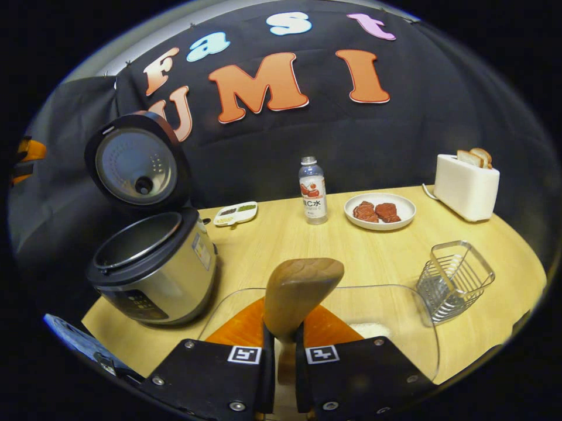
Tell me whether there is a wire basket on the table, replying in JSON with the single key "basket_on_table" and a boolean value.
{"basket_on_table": true}
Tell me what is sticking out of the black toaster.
The toaster is white; slices of bread are sticking out.
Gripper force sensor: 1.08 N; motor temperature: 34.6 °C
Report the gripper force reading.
1.08 N
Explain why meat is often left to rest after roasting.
Resting lets the juices settle back through the meat, so less runs out when it is cut.
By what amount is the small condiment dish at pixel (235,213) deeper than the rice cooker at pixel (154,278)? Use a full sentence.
Compared with the rice cooker at pixel (154,278), the small condiment dish at pixel (235,213) is farther from the lens by 49.1 centimeters.
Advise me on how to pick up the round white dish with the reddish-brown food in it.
Grip the rim and keep it level.
